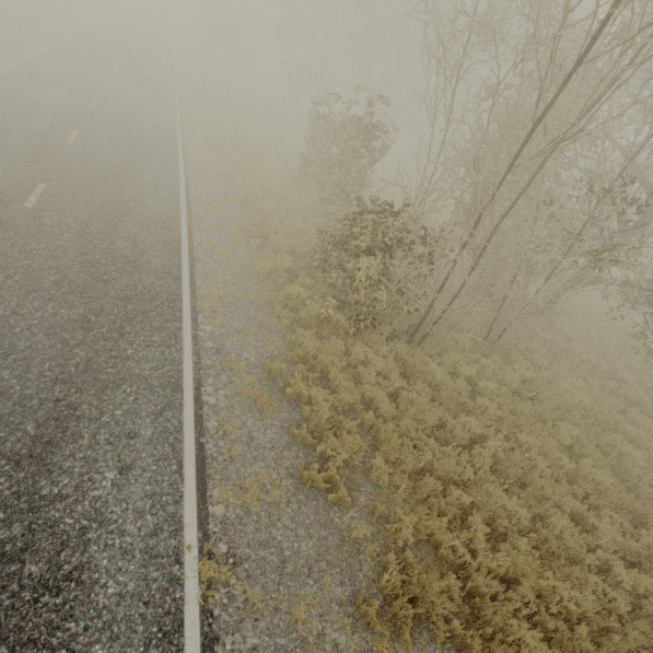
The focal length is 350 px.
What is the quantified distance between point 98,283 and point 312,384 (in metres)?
5.07

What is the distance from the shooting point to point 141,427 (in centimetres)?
546

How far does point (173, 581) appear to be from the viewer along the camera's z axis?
164 inches

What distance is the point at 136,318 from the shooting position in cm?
712

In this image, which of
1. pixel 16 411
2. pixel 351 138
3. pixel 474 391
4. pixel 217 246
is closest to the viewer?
pixel 16 411

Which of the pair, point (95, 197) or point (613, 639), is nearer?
point (613, 639)

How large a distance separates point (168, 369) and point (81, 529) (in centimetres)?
286

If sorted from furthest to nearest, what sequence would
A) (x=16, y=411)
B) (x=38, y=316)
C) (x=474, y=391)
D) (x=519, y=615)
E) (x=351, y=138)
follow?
(x=351, y=138), (x=474, y=391), (x=38, y=316), (x=519, y=615), (x=16, y=411)

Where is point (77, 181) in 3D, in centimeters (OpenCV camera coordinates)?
(-739, -430, 1035)

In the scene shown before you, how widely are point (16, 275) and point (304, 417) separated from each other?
20.8 feet

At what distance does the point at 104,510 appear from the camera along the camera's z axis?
4443mm

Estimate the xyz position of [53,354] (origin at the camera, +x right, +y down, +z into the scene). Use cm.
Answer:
(-461, 49, 582)

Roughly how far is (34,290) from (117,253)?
7.10ft

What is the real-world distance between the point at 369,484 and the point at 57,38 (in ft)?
113

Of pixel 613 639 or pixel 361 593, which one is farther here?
pixel 613 639

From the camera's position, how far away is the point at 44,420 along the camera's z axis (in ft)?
16.4

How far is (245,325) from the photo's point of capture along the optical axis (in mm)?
8443

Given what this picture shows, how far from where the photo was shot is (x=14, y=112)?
12.6 metres

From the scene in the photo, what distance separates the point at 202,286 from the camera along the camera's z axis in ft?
29.5

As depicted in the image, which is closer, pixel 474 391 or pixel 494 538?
pixel 494 538
